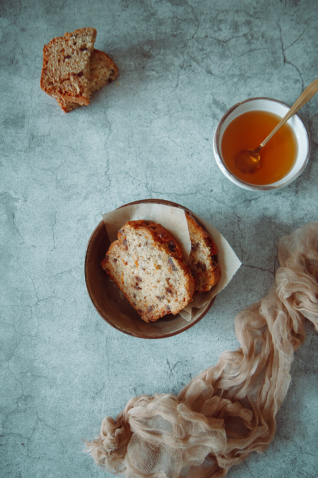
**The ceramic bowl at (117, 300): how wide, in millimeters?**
roughly 155mm

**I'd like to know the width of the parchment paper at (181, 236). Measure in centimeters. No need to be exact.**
roughly 14cm

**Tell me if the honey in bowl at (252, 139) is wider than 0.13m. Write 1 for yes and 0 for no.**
0

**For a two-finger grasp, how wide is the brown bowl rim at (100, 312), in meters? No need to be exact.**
roughly 0.15m

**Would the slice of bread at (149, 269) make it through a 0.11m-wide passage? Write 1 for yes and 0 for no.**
1

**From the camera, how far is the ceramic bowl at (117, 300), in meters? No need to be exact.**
roughly 0.52m

